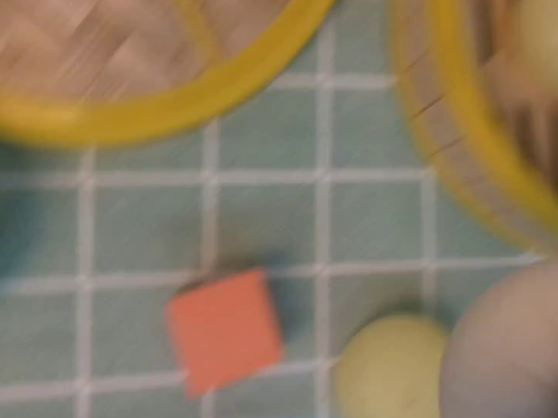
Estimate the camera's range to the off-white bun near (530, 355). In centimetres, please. Around 10.6 centimetres
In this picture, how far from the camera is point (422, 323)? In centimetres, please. Around 27.2 centimetres
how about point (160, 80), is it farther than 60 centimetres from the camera No
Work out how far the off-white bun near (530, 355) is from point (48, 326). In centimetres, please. Around 21.9 centimetres
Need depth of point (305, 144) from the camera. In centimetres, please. Around 29.6 centimetres
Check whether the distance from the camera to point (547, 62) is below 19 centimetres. No
